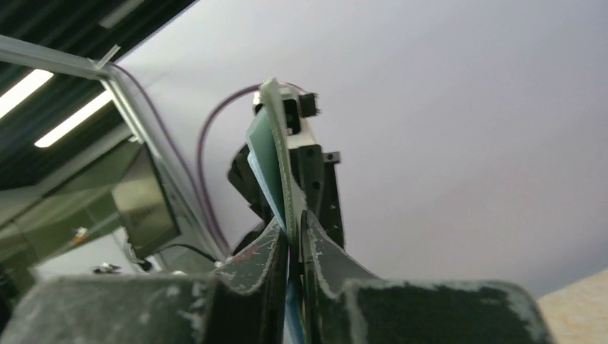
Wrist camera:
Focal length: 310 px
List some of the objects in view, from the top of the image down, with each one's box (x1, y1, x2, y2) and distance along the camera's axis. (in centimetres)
fluorescent ceiling light: [34, 91, 113, 148]; 334.9 cm
black monitor: [112, 145, 181, 259]; 68.6 cm

